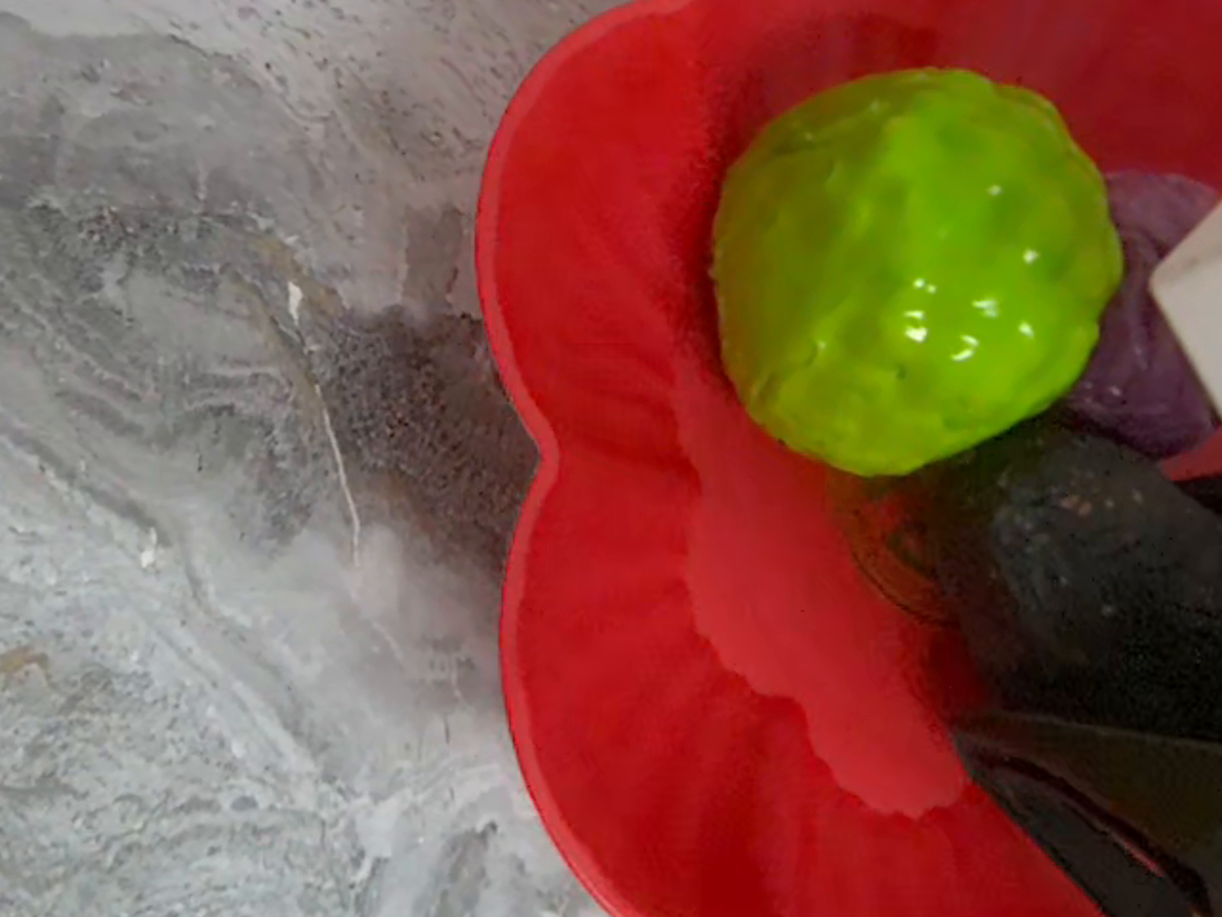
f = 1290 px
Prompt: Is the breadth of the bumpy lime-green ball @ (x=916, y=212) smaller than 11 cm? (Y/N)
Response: Y

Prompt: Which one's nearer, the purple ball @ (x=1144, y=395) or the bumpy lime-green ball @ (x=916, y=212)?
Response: The bumpy lime-green ball

